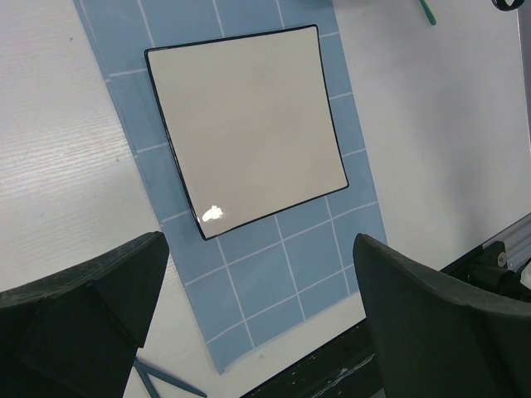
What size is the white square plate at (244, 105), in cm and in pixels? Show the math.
Real size: about 21.3 cm
Opposite edges: (230, 38), (265, 215)
Apparent size = sqrt((265 - 230)^2 + (215 - 38)^2) = 180 px
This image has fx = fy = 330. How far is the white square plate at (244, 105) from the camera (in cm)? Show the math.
Depth = focal length * real size / apparent size = 330 * 21.3 / 180 = 39.0 cm
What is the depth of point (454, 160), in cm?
56.5
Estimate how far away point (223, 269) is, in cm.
41.1
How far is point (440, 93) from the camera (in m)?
0.536
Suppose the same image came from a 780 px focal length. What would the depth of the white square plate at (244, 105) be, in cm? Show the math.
Depth = focal length * real size / apparent size = 780 * 21.3 / 180 = 92.3 cm
